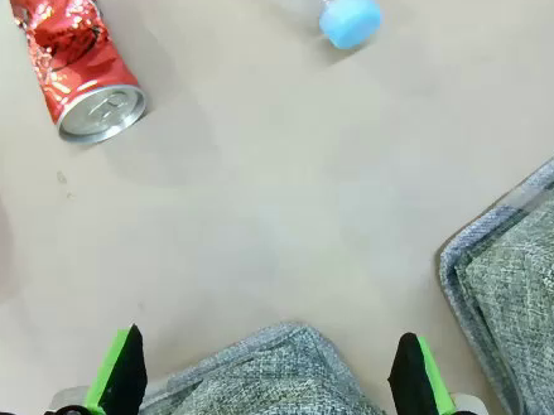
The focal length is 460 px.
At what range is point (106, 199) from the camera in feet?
0.833

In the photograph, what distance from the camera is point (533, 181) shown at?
23.4 cm

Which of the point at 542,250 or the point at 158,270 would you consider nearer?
the point at 542,250

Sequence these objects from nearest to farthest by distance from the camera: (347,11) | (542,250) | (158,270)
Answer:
1. (542,250)
2. (347,11)
3. (158,270)

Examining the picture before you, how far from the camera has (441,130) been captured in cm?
24.5

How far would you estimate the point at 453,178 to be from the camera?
0.241 m

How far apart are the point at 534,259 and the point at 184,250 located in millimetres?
175

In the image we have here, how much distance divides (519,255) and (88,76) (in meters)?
0.218

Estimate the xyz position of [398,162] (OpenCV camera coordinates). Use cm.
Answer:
(6.7, -2.5, 24.5)

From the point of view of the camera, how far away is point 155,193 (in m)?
0.252

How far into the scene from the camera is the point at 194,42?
0.263 metres

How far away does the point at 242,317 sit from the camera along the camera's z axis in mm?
240

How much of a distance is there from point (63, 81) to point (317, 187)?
14.8cm

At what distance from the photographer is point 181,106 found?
258mm

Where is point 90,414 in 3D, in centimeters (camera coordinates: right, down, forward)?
(-4.2, 4.8, 9.2)

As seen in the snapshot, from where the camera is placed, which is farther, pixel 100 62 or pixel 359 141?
pixel 359 141

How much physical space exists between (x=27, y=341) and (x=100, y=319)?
56 millimetres

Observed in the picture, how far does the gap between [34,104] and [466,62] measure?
27.2cm

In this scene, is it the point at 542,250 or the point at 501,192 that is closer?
the point at 542,250

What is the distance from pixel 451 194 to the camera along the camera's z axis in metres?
0.240

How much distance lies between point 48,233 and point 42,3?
0.141 m

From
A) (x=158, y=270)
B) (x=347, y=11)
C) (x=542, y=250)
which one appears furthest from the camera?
(x=158, y=270)

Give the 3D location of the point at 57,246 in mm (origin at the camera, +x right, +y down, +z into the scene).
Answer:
(-132, 23, 253)
